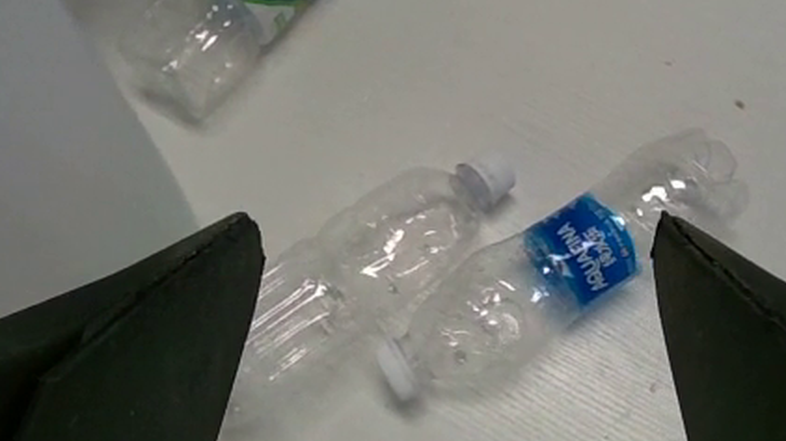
Along the gripper's forward direction, how far do the fingertips have left to the bottle @ (x=483, y=322)?
[A] 11.2 cm
[B] 20.7 cm
[C] 38.4 cm

A

side-to-side offset of the bottle @ (x=483, y=322) from fingertips

0.4 cm to the right

